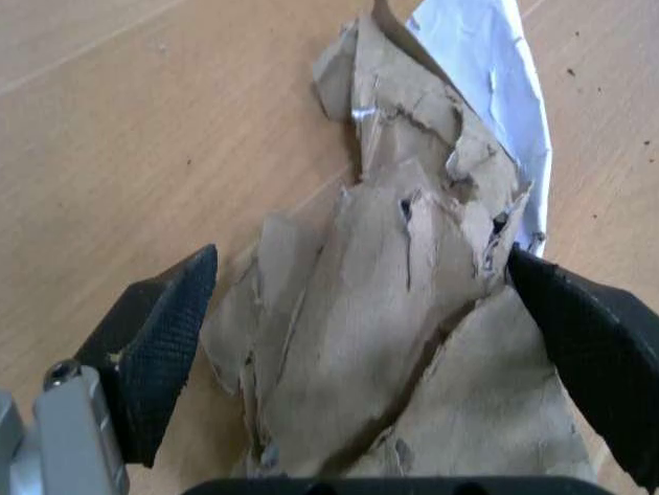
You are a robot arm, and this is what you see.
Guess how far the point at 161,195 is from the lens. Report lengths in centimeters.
16.0
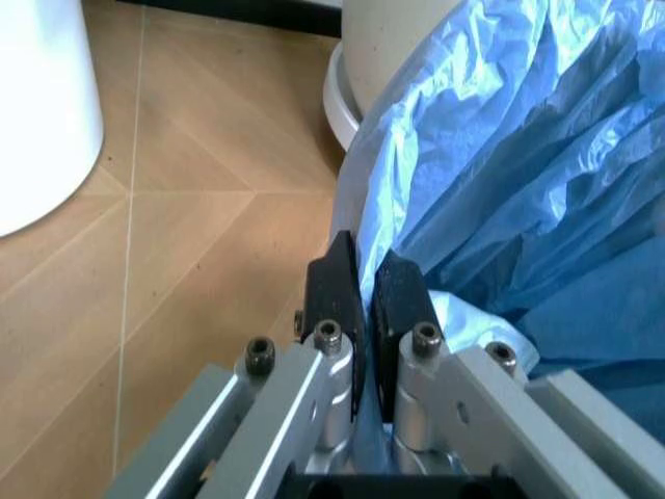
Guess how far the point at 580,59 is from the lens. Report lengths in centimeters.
14.7
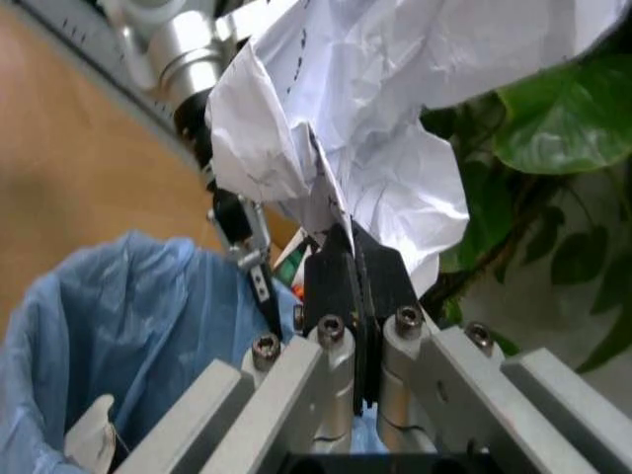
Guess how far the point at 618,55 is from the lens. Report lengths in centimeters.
43.9
